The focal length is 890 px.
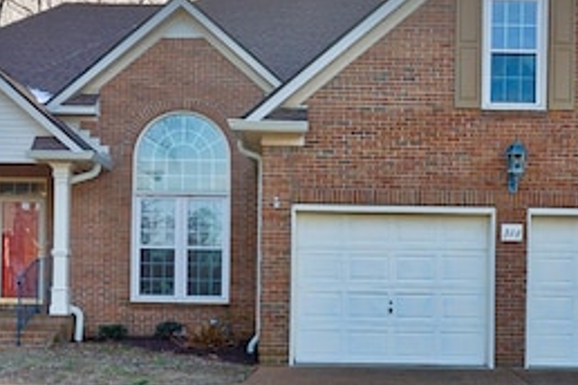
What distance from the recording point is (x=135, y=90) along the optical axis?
1608cm

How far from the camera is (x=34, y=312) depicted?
606 inches

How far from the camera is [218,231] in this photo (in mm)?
15852

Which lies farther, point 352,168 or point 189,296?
point 189,296

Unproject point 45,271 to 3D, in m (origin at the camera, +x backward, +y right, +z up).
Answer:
(-15.92, -4.43, -1.45)

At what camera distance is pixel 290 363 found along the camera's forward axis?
12.3m

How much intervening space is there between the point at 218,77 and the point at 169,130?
1.31 meters

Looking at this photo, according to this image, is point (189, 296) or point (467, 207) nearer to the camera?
point (467, 207)

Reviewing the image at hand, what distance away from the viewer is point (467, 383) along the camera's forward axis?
10.7 m

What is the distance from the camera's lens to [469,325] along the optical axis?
1250 centimetres

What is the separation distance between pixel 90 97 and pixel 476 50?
7.06 meters

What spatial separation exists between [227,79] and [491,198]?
18.8ft

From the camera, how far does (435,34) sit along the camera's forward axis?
12662mm

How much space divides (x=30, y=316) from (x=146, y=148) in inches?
143

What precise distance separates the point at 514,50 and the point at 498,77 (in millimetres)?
454

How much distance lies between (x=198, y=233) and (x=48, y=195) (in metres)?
3.03

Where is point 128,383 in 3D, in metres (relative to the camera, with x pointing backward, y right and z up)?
(-10.39, -1.91, -2.28)

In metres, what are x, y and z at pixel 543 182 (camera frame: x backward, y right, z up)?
(-12.53, 3.50, 0.12)

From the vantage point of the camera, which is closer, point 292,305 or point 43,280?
point 292,305

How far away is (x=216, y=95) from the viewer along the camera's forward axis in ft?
52.6

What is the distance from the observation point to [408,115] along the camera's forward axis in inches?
493
